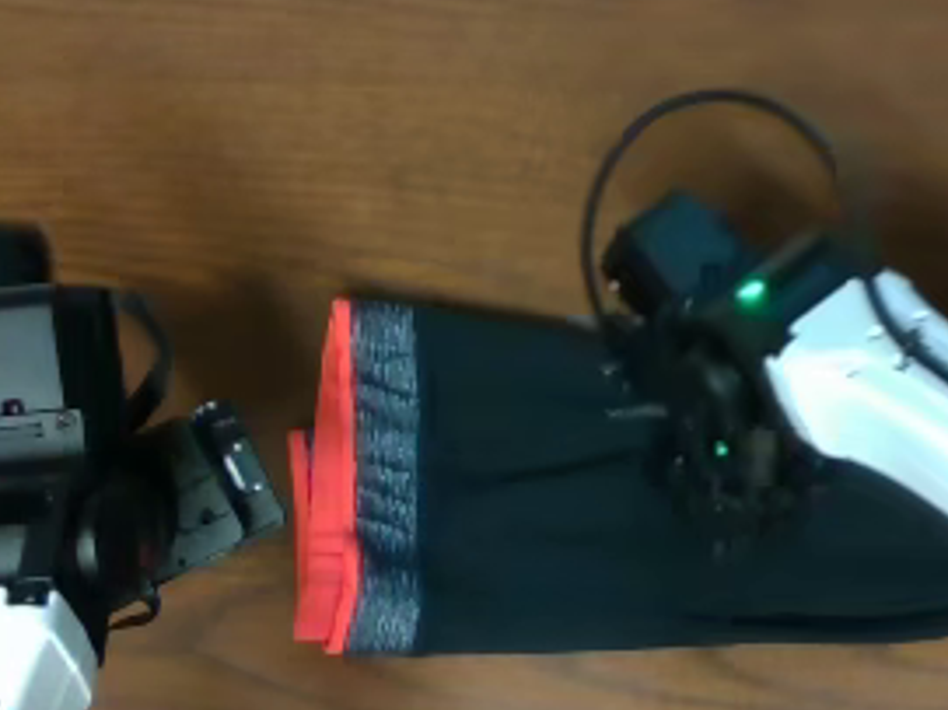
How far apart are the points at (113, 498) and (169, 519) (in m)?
0.130
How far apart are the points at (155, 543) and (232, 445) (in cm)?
7.8
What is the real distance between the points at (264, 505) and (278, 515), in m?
0.008
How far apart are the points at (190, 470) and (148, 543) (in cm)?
6.2
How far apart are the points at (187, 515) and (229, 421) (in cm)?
5.3
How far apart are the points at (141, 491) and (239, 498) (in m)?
0.074
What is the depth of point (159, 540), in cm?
68.9
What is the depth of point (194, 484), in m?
0.726
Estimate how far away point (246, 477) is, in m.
0.748
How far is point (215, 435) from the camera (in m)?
0.754
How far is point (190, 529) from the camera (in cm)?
72.5
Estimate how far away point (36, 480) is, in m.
0.553
